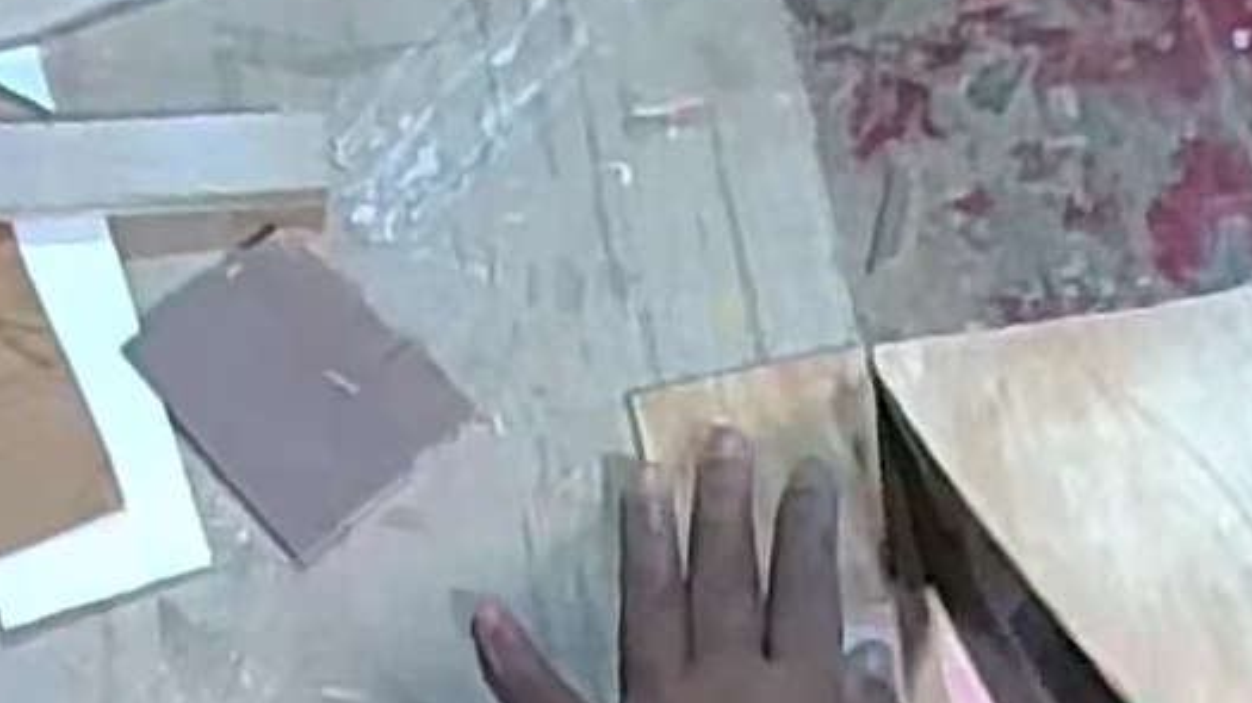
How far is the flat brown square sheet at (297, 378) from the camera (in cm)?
56.8
